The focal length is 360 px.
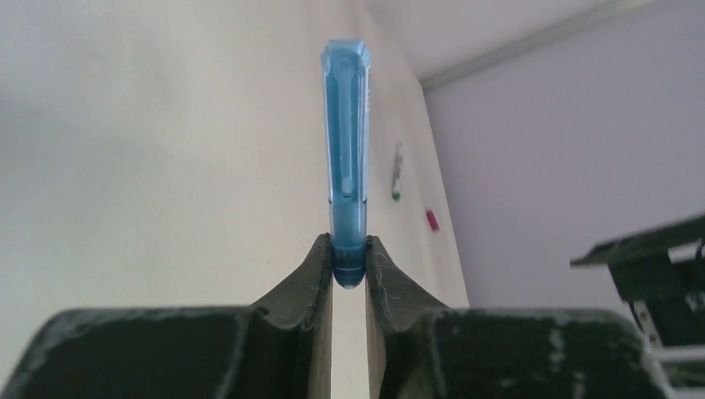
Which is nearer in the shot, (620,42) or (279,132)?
(279,132)

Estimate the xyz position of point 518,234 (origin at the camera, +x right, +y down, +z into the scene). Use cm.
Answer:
(36.3, 7.5, 78.7)

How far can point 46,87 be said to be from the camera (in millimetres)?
162

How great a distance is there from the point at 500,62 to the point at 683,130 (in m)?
0.387

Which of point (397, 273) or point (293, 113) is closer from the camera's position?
point (397, 273)

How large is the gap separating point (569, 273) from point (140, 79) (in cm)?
80.4

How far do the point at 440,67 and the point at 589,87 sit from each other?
332mm

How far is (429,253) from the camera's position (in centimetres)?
60.1

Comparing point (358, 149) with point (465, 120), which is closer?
point (358, 149)

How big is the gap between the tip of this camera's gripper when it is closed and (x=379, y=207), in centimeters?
31.7

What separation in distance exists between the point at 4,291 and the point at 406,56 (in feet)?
2.708

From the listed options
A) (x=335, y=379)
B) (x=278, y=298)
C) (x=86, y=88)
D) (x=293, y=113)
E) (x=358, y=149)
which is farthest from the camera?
(x=293, y=113)

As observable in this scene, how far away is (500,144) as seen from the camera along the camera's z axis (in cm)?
83.5

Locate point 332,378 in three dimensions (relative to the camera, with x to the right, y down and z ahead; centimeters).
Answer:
(-1.8, 14.6, 29.2)

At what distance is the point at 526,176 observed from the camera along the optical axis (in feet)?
2.619

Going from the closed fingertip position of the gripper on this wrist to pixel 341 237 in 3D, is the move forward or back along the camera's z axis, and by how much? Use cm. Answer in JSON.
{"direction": "back", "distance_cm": 2.5}

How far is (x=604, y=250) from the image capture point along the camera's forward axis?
329 millimetres

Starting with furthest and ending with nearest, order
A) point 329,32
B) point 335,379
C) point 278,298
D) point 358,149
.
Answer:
point 329,32, point 335,379, point 358,149, point 278,298

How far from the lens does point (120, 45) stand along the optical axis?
0.654ft

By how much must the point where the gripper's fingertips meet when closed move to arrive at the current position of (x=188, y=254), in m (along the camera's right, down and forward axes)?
(-0.094, 0.013, 0.055)

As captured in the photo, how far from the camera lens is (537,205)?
779mm

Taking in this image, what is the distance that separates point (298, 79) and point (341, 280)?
284 millimetres

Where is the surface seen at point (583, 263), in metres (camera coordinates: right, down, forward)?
(0.202, 0.055, 0.312)

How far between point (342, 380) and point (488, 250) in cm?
59.7

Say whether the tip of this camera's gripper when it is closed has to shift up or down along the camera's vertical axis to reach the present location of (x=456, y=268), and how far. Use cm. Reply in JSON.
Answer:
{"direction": "down", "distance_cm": 12.4}

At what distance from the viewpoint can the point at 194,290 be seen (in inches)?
7.98

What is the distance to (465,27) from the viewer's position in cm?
76.7
